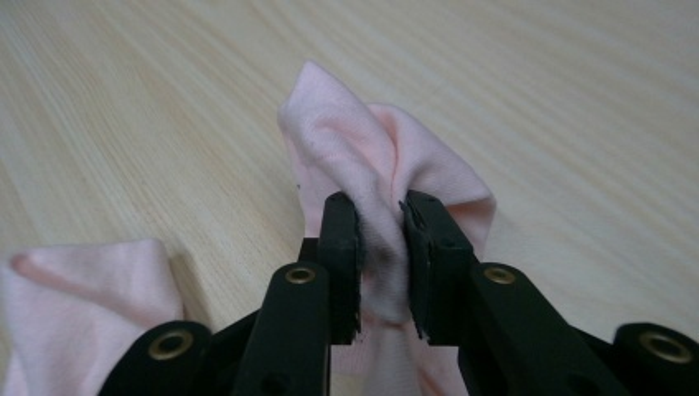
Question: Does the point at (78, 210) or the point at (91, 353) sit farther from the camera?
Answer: The point at (78, 210)

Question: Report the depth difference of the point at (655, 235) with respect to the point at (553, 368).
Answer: Approximately 8.9 centimetres

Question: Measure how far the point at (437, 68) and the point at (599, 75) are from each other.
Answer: Approximately 7.3 centimetres

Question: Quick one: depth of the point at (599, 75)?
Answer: Approximately 16.4 centimetres

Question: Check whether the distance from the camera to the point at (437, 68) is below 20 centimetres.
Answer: Yes

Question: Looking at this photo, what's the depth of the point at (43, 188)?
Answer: Approximately 16.4 centimetres

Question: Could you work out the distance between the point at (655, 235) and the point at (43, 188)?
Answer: Approximately 26.1 centimetres

